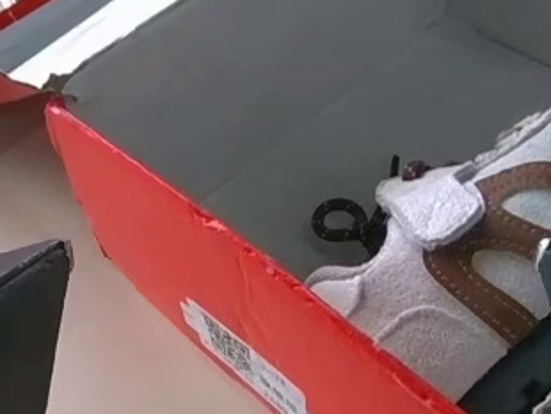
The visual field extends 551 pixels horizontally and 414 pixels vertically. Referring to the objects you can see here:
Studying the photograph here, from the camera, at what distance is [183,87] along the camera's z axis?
23.5 centimetres

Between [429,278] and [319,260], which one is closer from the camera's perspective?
[429,278]

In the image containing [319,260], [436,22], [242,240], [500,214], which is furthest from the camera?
[436,22]

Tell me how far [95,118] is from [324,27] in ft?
0.343

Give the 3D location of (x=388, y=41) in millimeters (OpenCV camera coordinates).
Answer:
(49, -72, 311)

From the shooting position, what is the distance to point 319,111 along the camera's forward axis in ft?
0.975

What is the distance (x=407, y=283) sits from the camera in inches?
6.84

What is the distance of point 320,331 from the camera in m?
0.151

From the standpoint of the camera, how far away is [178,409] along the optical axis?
22.5cm

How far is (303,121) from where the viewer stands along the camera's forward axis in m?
0.293

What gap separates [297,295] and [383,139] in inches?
5.96

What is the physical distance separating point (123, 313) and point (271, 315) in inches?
3.82

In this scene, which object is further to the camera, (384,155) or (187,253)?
(384,155)

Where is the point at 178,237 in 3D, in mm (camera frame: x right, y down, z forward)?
(-26, 8, 185)

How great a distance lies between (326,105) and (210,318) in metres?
0.126

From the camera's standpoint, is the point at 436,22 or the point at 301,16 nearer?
the point at 301,16

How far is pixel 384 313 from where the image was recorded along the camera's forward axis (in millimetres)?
170

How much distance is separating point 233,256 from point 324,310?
30 millimetres

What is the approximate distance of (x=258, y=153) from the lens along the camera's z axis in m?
0.282

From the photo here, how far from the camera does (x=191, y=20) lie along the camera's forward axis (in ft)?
0.731

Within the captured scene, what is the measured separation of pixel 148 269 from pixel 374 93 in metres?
0.135

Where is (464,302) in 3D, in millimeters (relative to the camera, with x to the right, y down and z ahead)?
(45, 23, 169)

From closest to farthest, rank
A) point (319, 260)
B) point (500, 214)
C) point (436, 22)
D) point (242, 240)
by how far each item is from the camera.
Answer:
point (242, 240) → point (500, 214) → point (319, 260) → point (436, 22)
